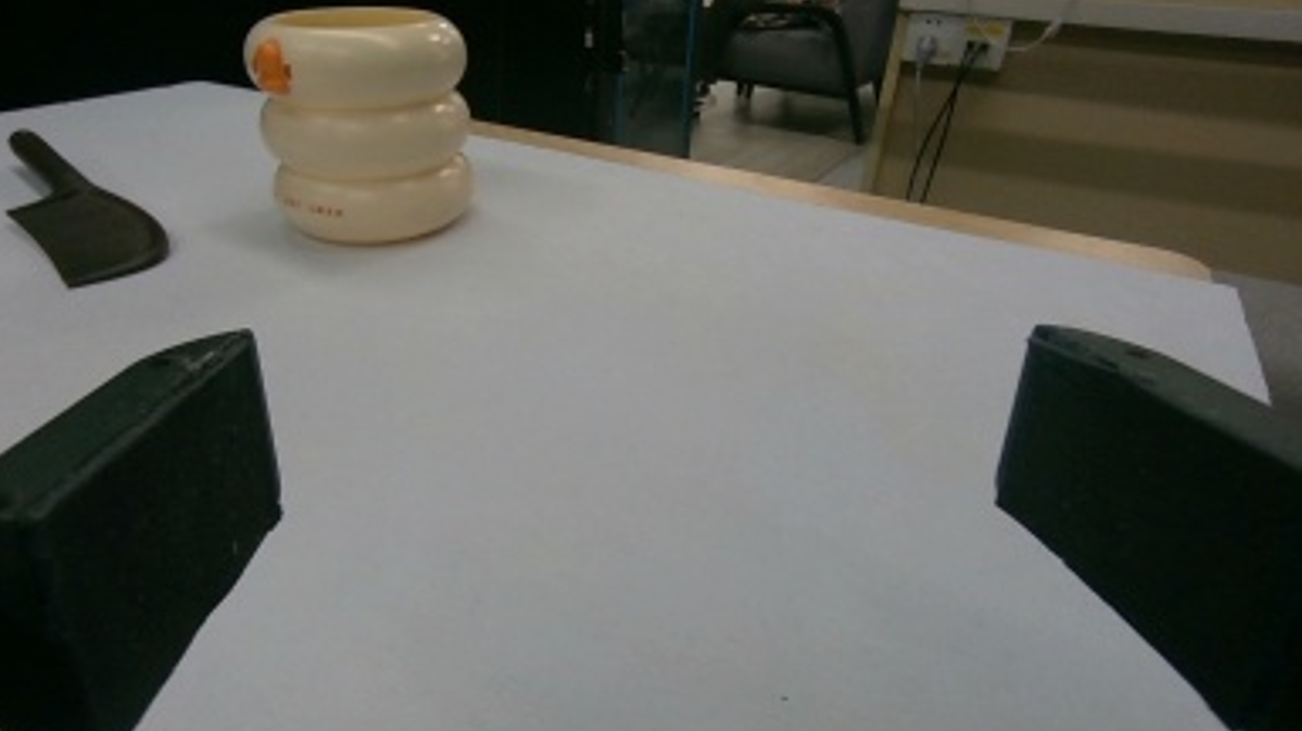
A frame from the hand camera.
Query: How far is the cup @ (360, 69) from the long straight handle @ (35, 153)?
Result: 25.5 cm
